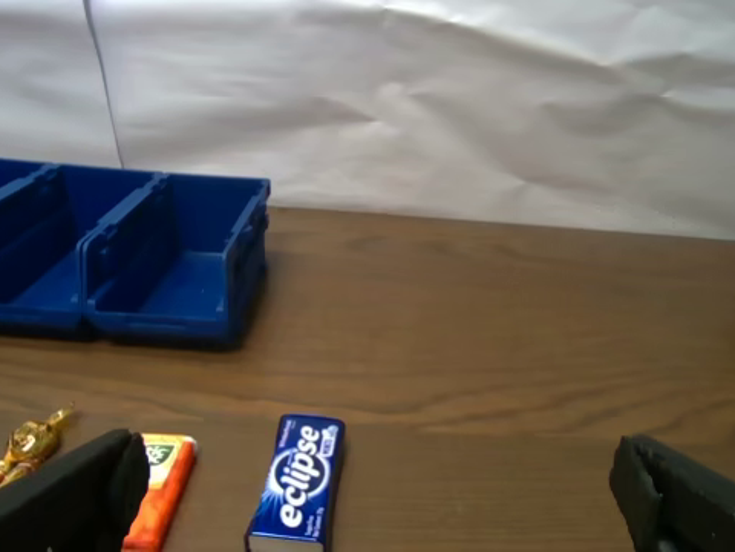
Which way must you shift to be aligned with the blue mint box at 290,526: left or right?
Left.

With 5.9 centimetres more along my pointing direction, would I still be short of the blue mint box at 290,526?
Yes.

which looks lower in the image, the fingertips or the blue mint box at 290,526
The blue mint box at 290,526.

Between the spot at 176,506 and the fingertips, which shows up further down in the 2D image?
The spot at 176,506.

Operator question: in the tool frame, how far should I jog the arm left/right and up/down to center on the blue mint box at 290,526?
4.6 centimetres left, 13.6 centimetres down.

